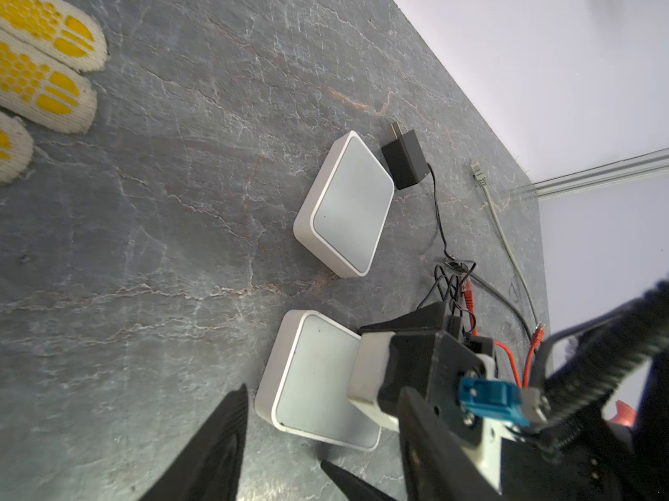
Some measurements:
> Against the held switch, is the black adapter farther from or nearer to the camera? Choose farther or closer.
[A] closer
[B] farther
[B] farther
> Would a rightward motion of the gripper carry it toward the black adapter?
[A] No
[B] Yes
[B] Yes
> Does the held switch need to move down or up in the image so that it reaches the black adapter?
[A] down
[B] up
[B] up
